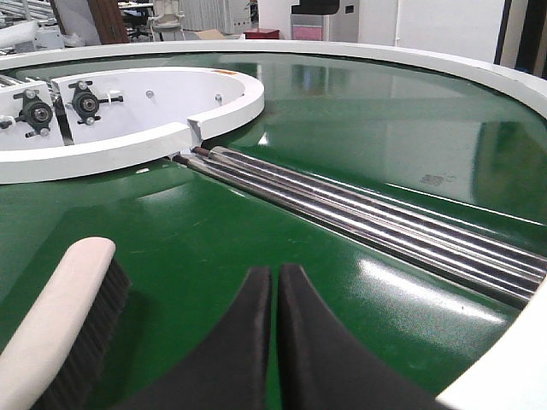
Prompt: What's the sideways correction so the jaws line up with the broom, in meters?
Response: left by 0.131

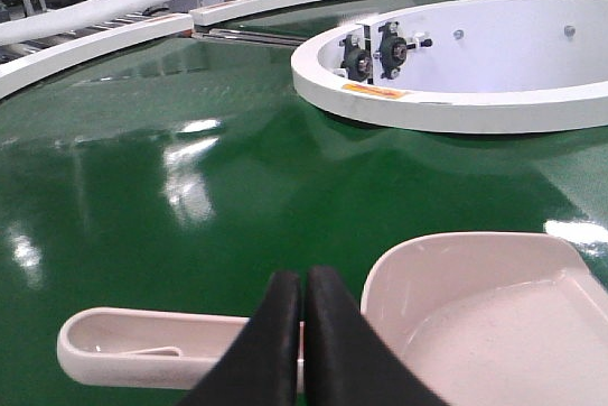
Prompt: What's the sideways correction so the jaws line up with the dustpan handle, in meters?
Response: left by 0.063

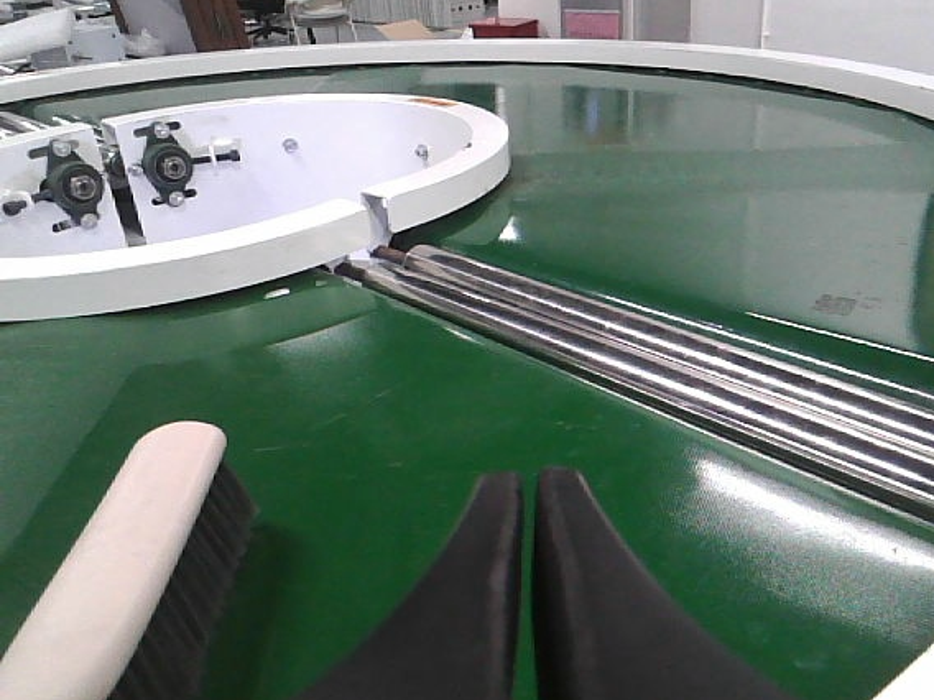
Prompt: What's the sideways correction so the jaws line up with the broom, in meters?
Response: left by 0.130

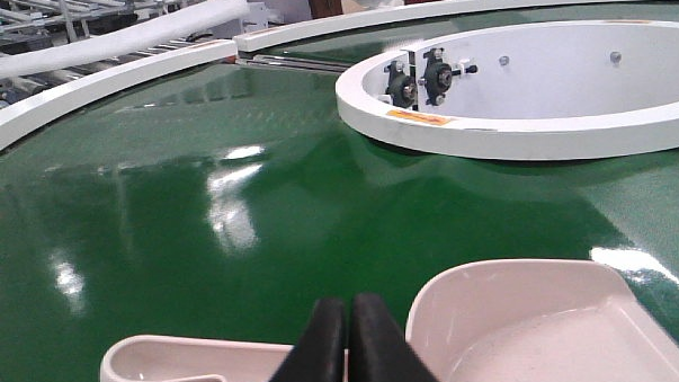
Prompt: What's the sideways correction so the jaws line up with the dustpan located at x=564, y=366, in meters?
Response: right by 0.124

